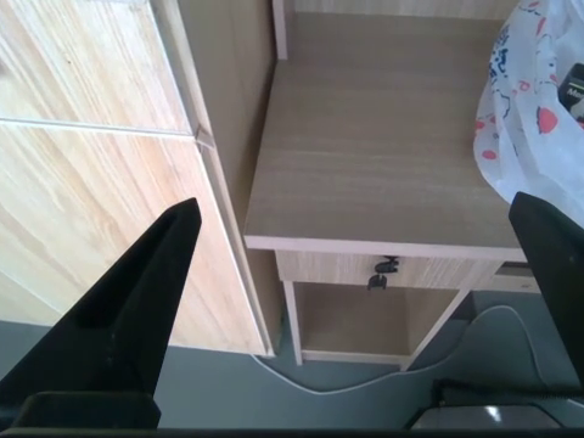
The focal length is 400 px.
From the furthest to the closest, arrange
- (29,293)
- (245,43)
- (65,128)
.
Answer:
(29,293), (245,43), (65,128)

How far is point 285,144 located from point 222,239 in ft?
0.483

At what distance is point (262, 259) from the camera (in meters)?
0.698

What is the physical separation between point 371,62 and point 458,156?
21.5cm

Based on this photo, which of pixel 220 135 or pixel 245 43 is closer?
pixel 220 135

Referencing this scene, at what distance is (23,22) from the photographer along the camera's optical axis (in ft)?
1.023

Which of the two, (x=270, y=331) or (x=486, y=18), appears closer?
(x=486, y=18)

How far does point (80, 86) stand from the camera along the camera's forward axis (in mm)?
354

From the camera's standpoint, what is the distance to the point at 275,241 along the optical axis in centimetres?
45.1

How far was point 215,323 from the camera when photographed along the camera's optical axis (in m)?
0.824

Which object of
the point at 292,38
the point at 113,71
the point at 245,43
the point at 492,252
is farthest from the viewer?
the point at 292,38

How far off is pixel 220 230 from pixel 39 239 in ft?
0.964

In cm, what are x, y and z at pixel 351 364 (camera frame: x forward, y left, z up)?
(103.3, -15.0, -37.5)

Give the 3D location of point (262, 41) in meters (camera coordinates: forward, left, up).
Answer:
(0.554, 0.041, 0.237)

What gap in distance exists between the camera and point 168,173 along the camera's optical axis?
1.435ft

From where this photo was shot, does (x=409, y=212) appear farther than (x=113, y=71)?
Yes

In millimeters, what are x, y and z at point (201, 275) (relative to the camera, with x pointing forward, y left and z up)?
(643, 142, -90)

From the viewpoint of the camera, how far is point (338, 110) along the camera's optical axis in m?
0.561

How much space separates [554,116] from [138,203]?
464mm

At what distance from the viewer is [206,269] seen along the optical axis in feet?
2.028

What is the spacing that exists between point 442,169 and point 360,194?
11.1cm

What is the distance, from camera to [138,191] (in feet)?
1.548

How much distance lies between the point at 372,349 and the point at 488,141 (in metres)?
0.628
